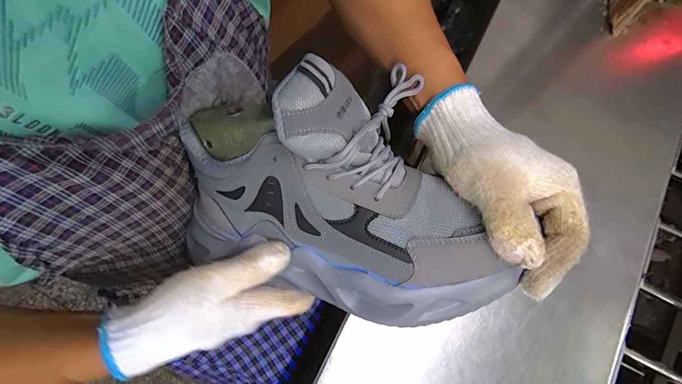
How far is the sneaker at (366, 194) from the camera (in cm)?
26.7
